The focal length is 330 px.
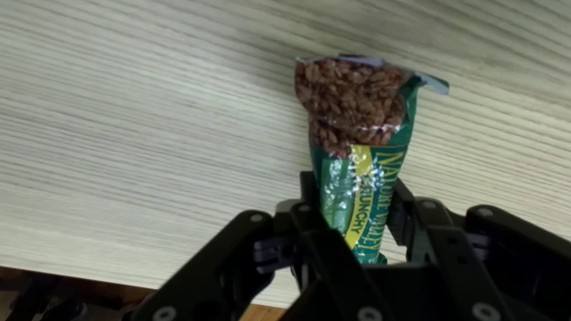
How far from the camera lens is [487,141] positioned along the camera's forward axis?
0.205m

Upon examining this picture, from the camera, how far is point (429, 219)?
0.120 m

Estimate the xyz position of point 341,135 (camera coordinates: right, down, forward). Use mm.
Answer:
(21, -10, 127)

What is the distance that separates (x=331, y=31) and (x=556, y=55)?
121mm

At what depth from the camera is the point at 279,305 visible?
303 millimetres

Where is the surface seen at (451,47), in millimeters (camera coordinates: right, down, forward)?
(85, -59, 170)

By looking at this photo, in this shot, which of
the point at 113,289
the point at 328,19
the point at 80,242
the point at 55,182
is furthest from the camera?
the point at 113,289

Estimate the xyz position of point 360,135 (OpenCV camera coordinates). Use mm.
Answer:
(28, -9, 125)

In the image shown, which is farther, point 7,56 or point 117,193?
point 117,193

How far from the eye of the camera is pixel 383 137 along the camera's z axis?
125 millimetres

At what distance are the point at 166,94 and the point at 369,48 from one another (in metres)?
0.112

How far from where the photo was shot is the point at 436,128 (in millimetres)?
198

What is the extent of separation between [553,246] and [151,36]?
185 millimetres

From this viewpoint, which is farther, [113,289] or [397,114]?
[113,289]

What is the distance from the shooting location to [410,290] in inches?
3.51

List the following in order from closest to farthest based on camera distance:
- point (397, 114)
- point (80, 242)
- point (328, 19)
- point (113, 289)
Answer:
1. point (397, 114)
2. point (328, 19)
3. point (80, 242)
4. point (113, 289)

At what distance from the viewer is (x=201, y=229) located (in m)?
0.245

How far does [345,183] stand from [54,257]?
0.252 meters

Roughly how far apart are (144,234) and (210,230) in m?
0.050

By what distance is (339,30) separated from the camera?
0.164m

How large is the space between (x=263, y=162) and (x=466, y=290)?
0.484ft

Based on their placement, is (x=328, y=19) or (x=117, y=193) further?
(x=117, y=193)

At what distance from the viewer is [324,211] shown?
0.139m
